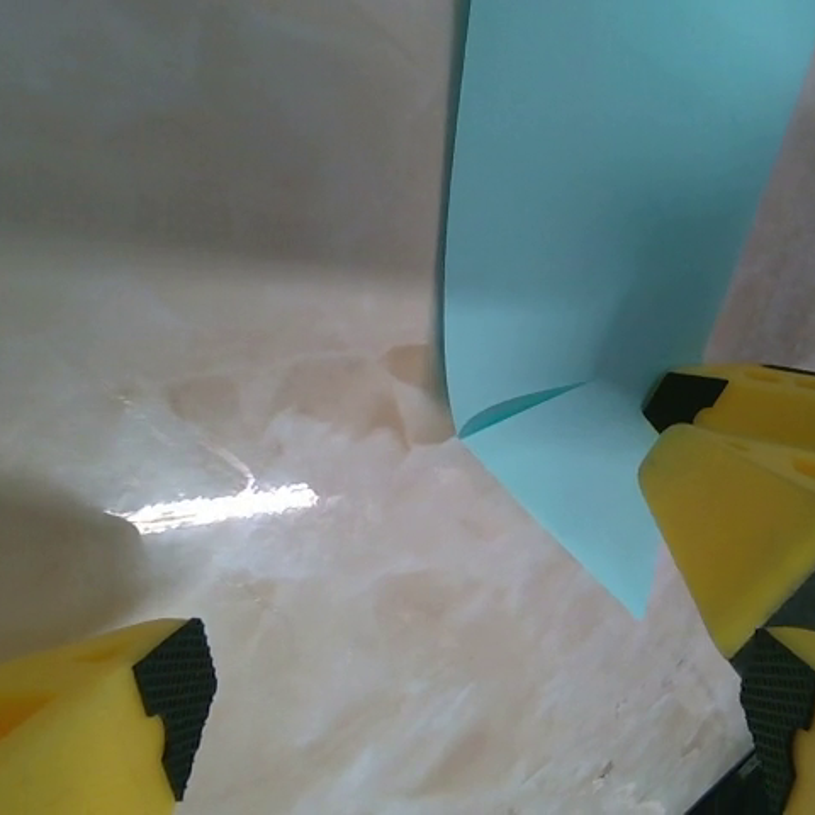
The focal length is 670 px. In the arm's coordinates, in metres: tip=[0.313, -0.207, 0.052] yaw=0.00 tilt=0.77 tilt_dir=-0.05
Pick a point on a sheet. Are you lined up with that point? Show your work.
Sheet: at (620, 204)
Going straight down, the gripper lands at: (325, 531)
Gap right in the picture ≈ 0.075 m
Gap up in the picture ≈ 0.047 m
Picture right, in the arm's axes = (cos(yaw), sin(yaw)) = (cos(0.00), sin(0.00)) = (1.000, 0.000)
Picture up, in the arm's axes = (-sin(yaw), cos(yaw)) = (0.000, 1.000)
Move = gap right · picture right + gap up · picture up = 0.075 · (1.000, 0.000) + 0.047 · (0.000, 1.000) = (0.075, 0.047) m
Target = tip + move = (0.313, -0.207) + (0.075, 0.047) = (0.388, -0.160) m
Length of the move = √(0.075² + 0.047²) = 0.089 m
Lined up (within 0.02 m)? 0.089 ≥ 0.02, so no
